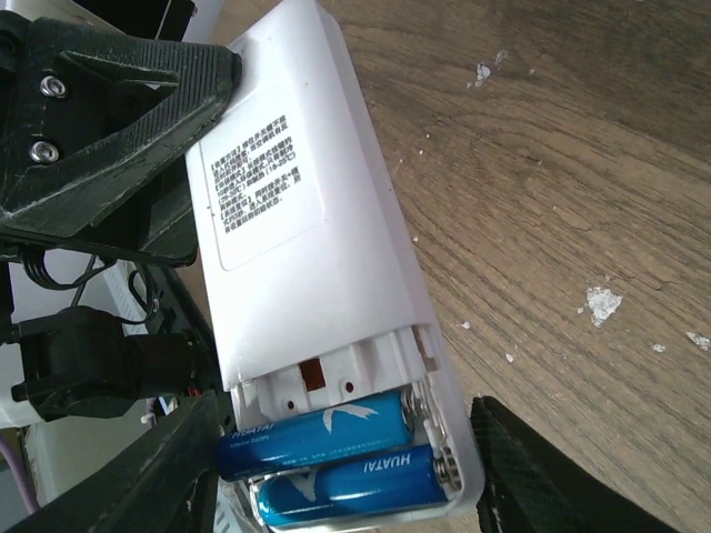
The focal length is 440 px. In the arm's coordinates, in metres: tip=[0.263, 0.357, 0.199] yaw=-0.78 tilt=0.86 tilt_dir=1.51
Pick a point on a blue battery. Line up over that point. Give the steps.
Blue battery: at (371, 424)
Where the gripper would land: (360, 422)
Error right in the picture ≈ 0.008 m
Error up in the picture ≈ 0.001 m
Picture right, in the arm's axes = (cos(yaw), sin(yaw)) = (cos(-0.78), sin(-0.78)) = (0.711, -0.703)
Picture up, in the arm's axes = (-sin(yaw), cos(yaw)) = (0.703, 0.711)
Move = error right × picture right + error up × picture up = 0.008 × (0.711, -0.703) + 0.001 × (0.703, 0.711) = (0.006, -0.005) m
Goal = tip + move = (0.263, 0.357) + (0.006, -0.005) = (0.269, 0.352) m
Distance to move = √(0.006² + (-0.005)²) = 0.008 m
Already lined up (within 0.02 m)? 0.008 < 0.02, so yes
